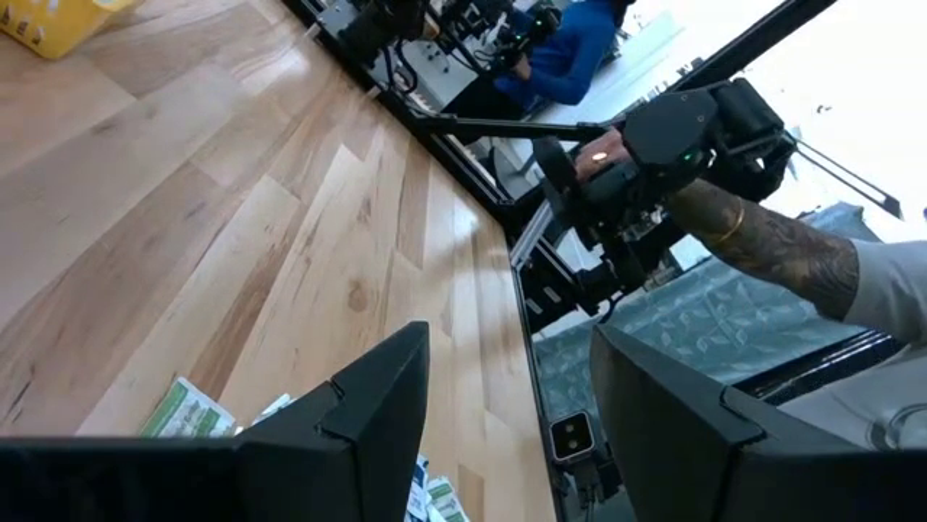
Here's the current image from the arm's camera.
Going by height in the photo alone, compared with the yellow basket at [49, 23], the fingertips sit lower.
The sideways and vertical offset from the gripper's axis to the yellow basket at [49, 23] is 0.239 metres left and 0.093 metres up.
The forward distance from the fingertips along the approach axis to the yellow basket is 0.187 metres.
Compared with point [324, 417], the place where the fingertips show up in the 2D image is higher.
